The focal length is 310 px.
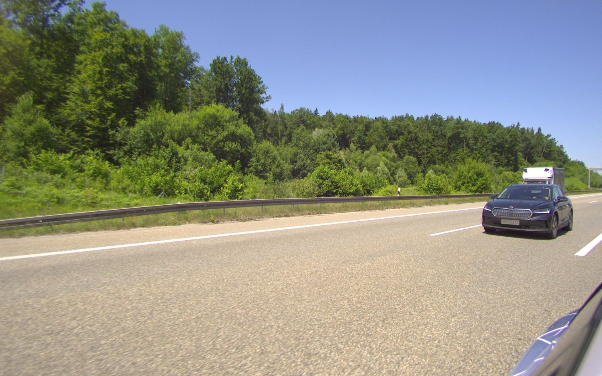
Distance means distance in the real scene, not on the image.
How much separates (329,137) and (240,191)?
4343cm

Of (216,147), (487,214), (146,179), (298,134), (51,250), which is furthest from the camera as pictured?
(298,134)

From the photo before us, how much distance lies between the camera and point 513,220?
9.33 meters

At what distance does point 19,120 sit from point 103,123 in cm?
925

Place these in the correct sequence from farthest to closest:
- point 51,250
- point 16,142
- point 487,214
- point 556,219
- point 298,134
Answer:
point 298,134, point 16,142, point 487,214, point 556,219, point 51,250

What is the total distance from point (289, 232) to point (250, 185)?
23137 millimetres

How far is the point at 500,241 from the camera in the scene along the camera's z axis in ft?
27.4

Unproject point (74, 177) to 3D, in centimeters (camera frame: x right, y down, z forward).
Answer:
(-1508, -48, 2107)

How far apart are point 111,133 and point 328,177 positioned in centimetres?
2705

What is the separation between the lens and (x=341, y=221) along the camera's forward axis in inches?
501

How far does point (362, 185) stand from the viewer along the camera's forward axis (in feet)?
126

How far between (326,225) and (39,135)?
107 ft

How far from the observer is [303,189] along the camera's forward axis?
111 feet

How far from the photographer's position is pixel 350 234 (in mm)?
9496

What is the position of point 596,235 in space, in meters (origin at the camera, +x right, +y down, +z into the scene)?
(9.12, 1.49, 9.48)

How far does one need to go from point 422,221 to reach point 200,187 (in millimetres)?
18588

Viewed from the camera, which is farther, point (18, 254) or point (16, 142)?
point (16, 142)

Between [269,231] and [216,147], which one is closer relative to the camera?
[269,231]

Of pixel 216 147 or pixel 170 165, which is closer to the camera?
pixel 170 165

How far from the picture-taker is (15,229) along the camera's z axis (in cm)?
886

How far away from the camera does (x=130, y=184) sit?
23.6 meters

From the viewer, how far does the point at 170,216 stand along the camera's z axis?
11887 millimetres

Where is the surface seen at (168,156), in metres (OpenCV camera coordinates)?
(-12.15, -2.56, 29.42)
